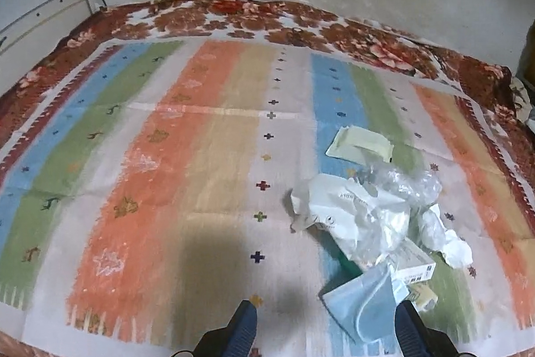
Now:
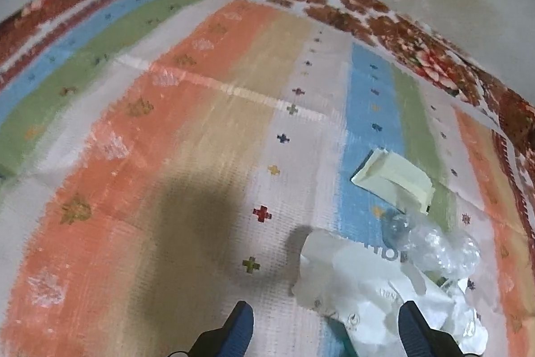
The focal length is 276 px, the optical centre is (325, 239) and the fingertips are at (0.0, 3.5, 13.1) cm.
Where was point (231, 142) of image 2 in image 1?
[231, 145]
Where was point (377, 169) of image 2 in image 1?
[344, 140]
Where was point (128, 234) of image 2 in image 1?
[169, 214]
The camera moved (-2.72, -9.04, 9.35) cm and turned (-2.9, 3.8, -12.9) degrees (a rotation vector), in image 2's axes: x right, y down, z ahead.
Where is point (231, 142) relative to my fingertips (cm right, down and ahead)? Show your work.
Same point in image 1: (231, 145)
Lens distortion: too large to triangulate
Estimated depth ≈ 29.5 cm
Right of the camera ≈ -11.0 cm
Down from the camera ≈ -11.3 cm
From the fingertips = (right, down, depth) − fingertips = (-11.0, -11.3, 29.5) − (0.0, 3.5, 13.1) = (-11.0, -14.8, 16.4) cm
Between the fingers? no
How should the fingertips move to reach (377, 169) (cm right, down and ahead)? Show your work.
Same point in image 1: (344, 140)
Lens distortion: too large to triangulate
Estimated depth ≈ 34.4 cm
Right of the camera ≈ 6.8 cm
Down from the camera ≈ -8.9 cm
From the fingertips = (right, down, depth) − fingertips = (6.8, -8.9, 34.4) − (0.0, 3.5, 13.1) = (6.8, -12.4, 21.3) cm
Between the fingers? no
